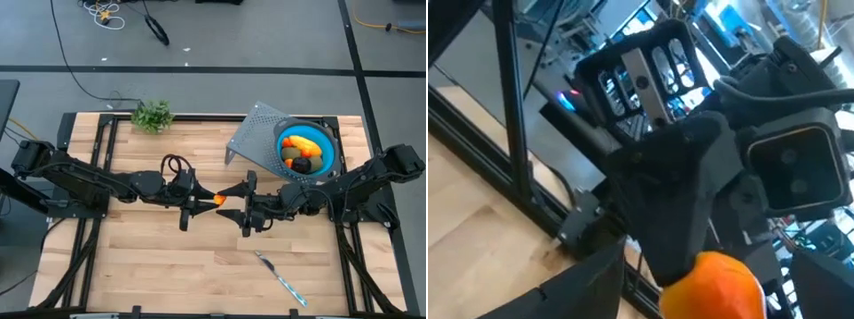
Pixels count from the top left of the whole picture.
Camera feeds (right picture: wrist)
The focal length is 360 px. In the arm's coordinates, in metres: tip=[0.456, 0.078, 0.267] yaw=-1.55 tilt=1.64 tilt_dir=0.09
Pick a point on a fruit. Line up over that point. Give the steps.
Fruit: at (717, 307)
Going straight down, the gripper lands at: (714, 259)
Offset right in the picture: about 0.006 m
Offset up in the picture: about -0.013 m
Picture right, in the arm's axes = (cos(yaw), sin(yaw)) = (cos(-1.55), sin(-1.55)) = (0.021, -1.000)
Picture up, in the arm's axes = (-sin(yaw), cos(yaw)) = (1.000, 0.021)
Move = offset right * picture right + offset up * picture up = 0.006 * (0.021, -1.000) + (-0.013) * (1.000, 0.021) = (-0.013, -0.006) m
Target = tip + move = (0.456, 0.078) + (-0.013, -0.006) = (0.443, 0.072) m
Distance to move = sqrt((-0.013)^2 + (-0.006)^2) = 0.014 m
Lined up before the move (within 0.02 m)? 0.014 < 0.02, so yes
